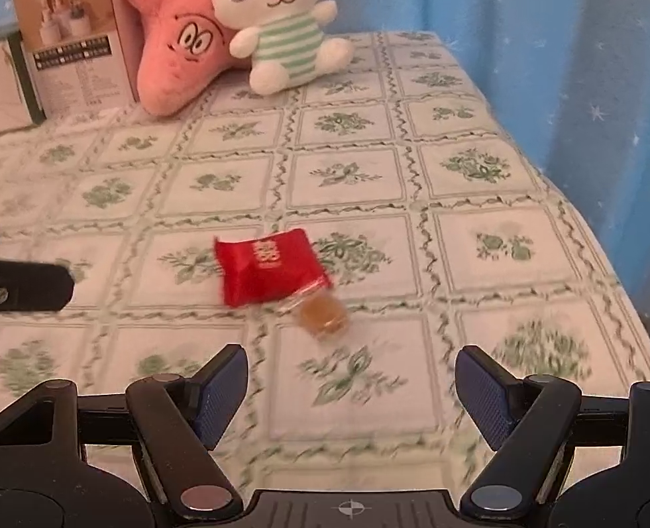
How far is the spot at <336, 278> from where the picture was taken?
300 mm
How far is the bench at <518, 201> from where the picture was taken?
333 mm
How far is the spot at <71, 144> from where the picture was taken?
474 mm
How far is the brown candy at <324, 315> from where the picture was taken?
267 mm
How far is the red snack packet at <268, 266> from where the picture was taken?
280 mm
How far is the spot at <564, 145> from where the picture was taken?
740 mm
